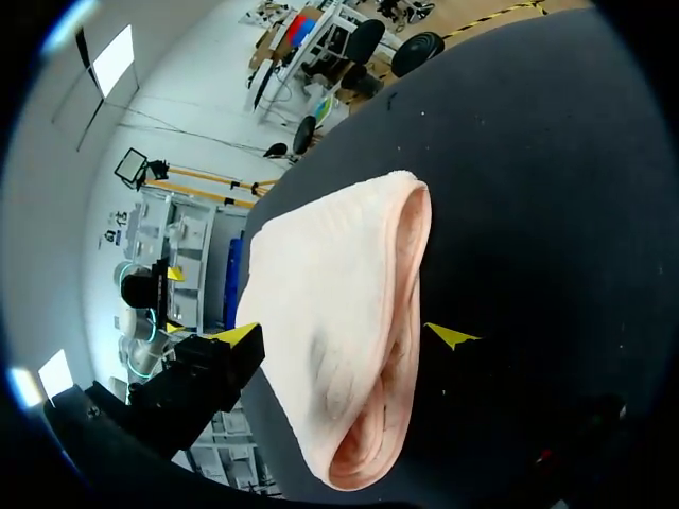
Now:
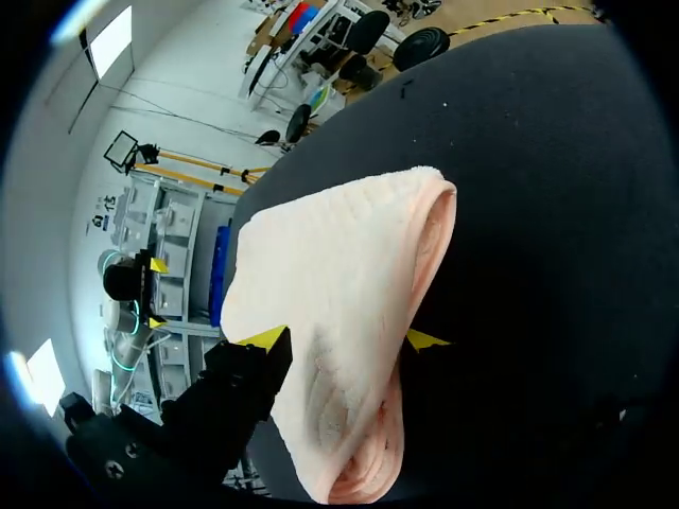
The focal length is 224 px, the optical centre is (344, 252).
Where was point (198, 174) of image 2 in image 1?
[209, 188]
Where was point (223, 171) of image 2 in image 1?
[233, 184]
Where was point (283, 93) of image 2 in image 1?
[288, 106]
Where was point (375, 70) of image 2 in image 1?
[375, 78]
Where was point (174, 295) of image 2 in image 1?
[188, 307]
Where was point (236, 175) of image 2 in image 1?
[246, 188]
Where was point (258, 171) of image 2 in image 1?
[267, 183]
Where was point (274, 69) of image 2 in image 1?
[277, 82]
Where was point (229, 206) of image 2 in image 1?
[241, 218]
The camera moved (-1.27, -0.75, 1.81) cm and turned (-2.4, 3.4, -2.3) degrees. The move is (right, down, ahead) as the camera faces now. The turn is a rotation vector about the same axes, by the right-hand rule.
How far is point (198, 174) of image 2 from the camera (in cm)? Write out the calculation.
In image 1: (209, 188)
Lens distortion: too large to triangulate
Depth by eye ≈ 179.5 cm
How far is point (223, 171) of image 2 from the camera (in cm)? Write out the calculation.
In image 1: (233, 184)
Lens distortion: too large to triangulate
Depth by eye ≈ 189.6 cm
